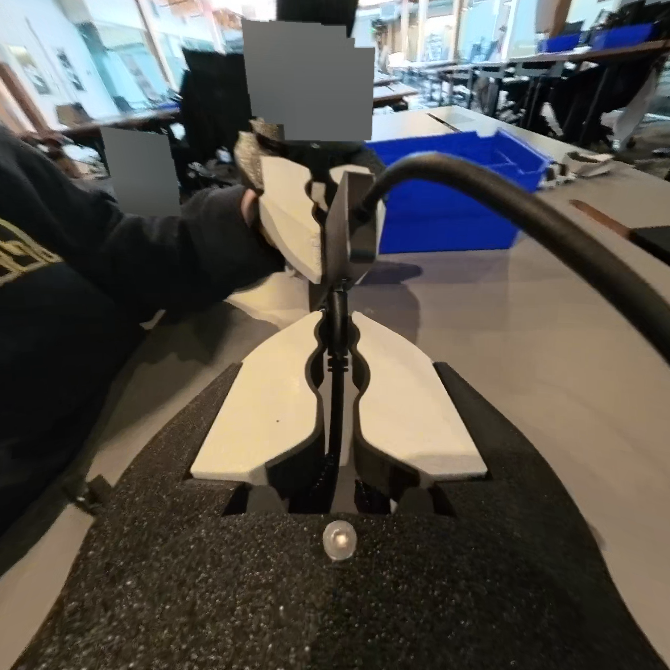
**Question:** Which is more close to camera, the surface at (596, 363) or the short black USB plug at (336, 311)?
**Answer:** short black USB plug at (336, 311)

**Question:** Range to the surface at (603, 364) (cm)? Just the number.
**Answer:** 22.9

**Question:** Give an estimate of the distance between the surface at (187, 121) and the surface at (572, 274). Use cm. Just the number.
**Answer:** 351.5

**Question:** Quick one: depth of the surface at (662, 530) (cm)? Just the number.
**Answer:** 14.8

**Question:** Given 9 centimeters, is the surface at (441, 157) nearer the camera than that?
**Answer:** yep

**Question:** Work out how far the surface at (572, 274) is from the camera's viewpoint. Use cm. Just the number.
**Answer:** 32.2

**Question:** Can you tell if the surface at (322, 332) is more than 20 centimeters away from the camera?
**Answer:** nope

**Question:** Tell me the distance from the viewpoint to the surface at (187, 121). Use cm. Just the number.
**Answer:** 277.6

